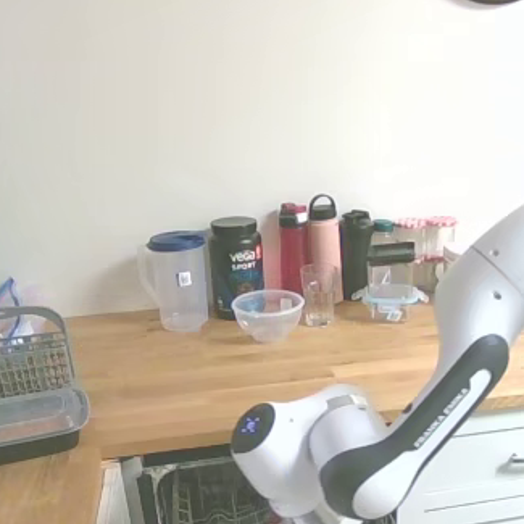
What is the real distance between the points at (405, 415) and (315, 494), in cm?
17.5
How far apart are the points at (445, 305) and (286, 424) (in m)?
0.227
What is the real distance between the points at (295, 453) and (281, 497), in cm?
6.1
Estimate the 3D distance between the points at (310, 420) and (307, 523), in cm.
14.2
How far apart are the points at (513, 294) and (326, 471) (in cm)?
27.9
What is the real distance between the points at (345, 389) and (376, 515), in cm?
16.1
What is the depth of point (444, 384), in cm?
68.1
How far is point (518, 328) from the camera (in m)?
0.710
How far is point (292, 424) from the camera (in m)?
0.757
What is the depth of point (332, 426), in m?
0.743
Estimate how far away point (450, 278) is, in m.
0.733
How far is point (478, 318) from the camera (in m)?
0.692
